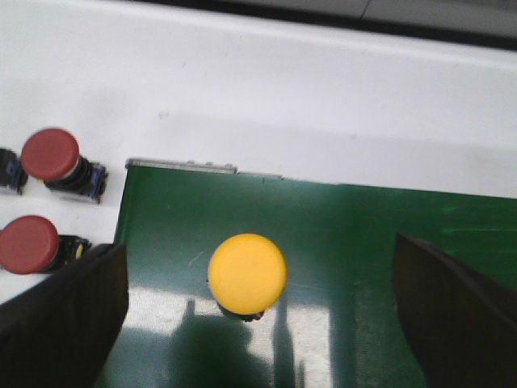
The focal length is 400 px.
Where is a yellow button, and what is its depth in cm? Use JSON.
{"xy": [246, 268], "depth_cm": 19.1}
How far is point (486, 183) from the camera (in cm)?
36.0
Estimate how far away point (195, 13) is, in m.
0.409
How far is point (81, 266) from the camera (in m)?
0.087
